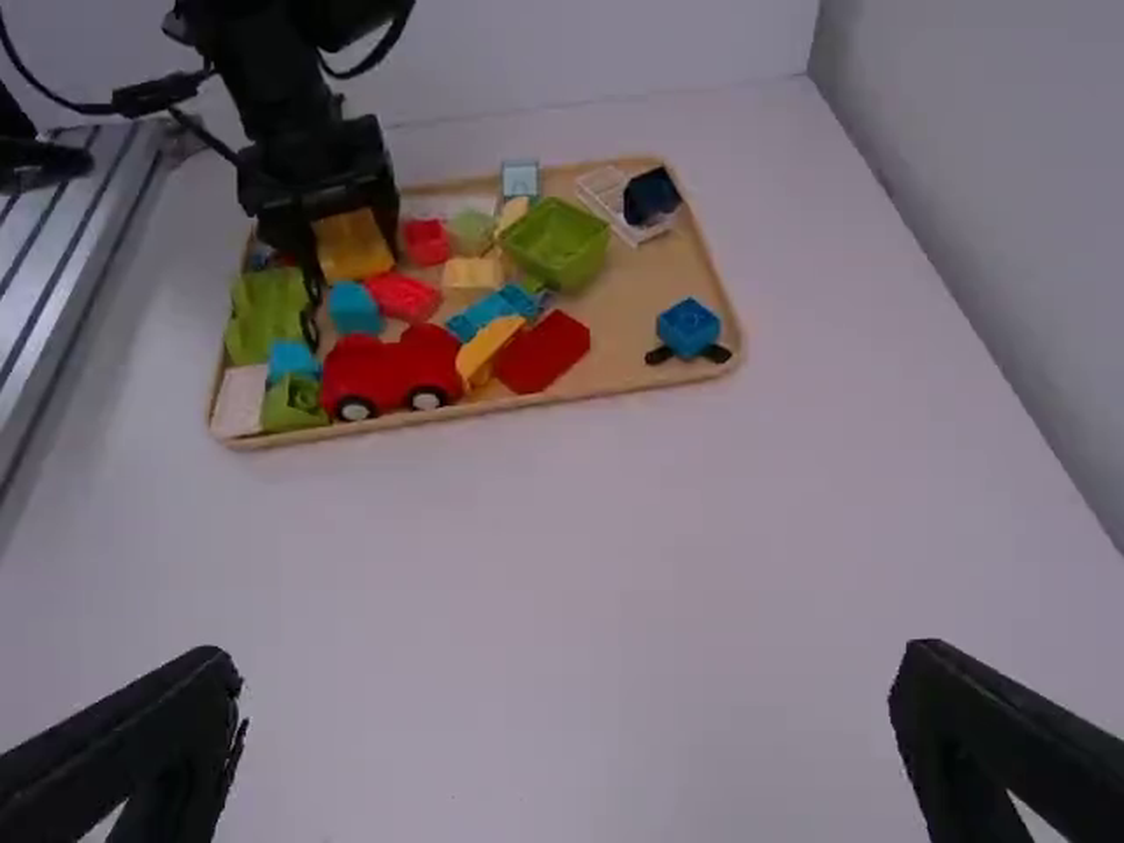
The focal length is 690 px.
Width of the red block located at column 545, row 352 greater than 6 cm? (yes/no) no
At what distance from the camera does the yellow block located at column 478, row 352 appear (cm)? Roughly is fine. approximately 46 cm
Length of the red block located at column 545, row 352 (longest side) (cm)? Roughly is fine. approximately 7 cm
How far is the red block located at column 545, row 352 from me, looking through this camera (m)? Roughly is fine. approximately 0.47 m
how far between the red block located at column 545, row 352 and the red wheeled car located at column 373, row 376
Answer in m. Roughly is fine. approximately 0.12 m
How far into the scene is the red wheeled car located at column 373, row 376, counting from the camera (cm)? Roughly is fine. approximately 46 cm
